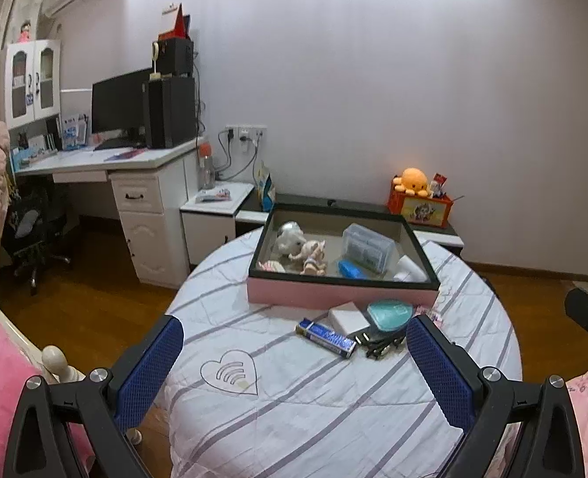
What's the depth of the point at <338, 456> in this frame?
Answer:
197 mm.
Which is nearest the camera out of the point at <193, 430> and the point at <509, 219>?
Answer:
The point at <193, 430>.
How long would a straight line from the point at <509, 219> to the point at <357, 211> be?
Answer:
1648 mm.
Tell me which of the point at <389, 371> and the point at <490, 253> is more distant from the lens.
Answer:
The point at <490, 253>.
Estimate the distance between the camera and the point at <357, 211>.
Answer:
557 mm.
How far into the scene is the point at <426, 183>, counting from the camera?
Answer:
1263 mm.
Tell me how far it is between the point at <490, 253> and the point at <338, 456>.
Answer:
1978 mm.
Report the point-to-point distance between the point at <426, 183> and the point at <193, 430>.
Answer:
1400 mm.
